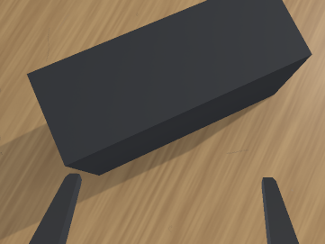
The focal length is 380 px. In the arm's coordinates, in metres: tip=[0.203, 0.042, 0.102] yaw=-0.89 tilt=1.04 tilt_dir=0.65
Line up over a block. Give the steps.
Block: at (169, 77)
Spot straight below the gripper: (174, 186)
Gap right in the picture ≈ -0.003 m
Gap up in the picture ≈ 0.049 m
Picture right, in the arm's axes = (cos(yaw), sin(yaw)) = (cos(-0.89), sin(-0.89)) = (0.629, -0.777)
Picture up, in the arm's axes = (-sin(yaw), cos(yaw)) = (0.777, 0.629)
Move = gap right × picture right + gap up × picture up = -0.003 × (0.629, -0.777) + 0.049 × (0.777, 0.629) = (0.036, 0.033) m
Goal = tip + move = (0.203, 0.042) + (0.036, 0.033) = (0.239, 0.075) m
Distance to move = √(0.036² + 0.033²) = 0.049 m
Already lined up (within 0.02 m)? 0.049 ≥ 0.02, so no
